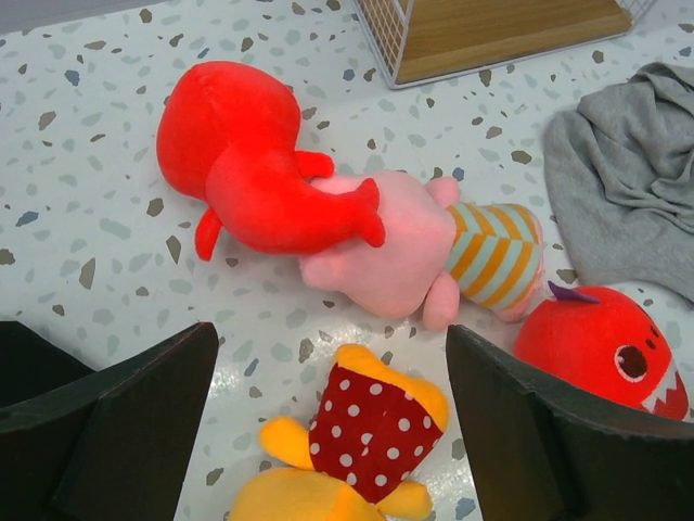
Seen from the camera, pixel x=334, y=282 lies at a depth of 30.7 cm.
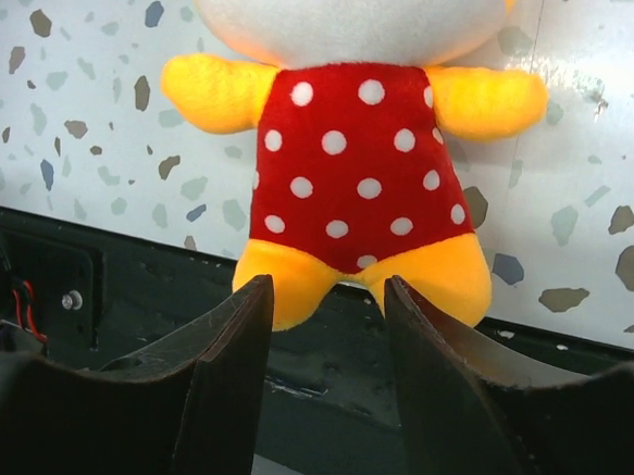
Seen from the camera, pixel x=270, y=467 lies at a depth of 25.4 cm.
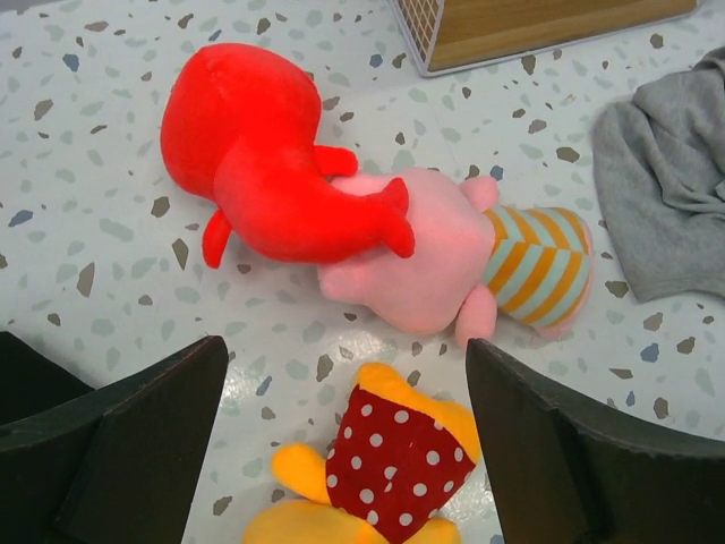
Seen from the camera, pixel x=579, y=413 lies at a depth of 8.4 cm.
